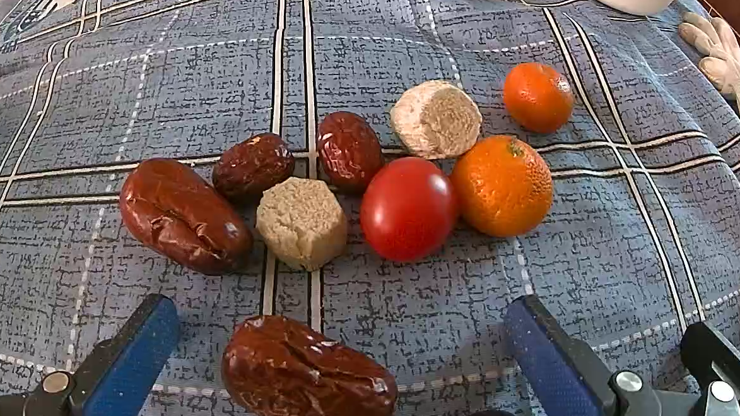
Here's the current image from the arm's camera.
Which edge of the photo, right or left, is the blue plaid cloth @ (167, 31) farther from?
Right.
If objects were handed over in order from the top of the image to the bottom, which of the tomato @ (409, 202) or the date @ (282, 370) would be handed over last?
The date.
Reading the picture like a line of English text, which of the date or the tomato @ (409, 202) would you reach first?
The date.
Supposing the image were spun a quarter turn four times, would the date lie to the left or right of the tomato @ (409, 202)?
Left.
